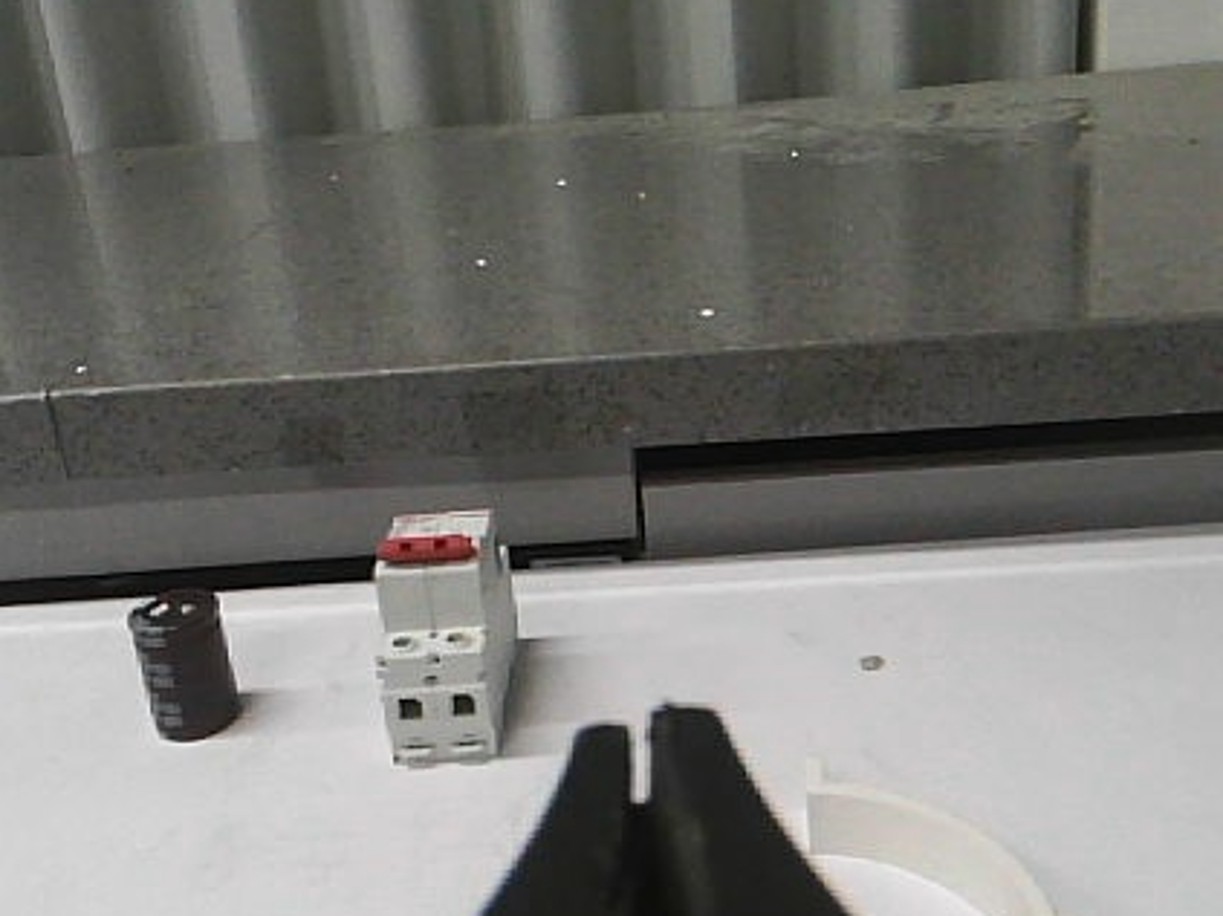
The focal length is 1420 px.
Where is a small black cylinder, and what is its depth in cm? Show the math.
Location: (177, 637)
Edges: (168, 594), (204, 734)
Apparent size = √((204 − 168)² + (734 − 594)²) = 145 px
True size ≈ 5.2 cm
Distance from the camera = focal length × true size ÷ apparent size = 1420 × 5.2 ÷ 145 = 50.9 cm
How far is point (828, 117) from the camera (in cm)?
103.0
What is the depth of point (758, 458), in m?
0.606
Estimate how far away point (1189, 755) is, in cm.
45.1
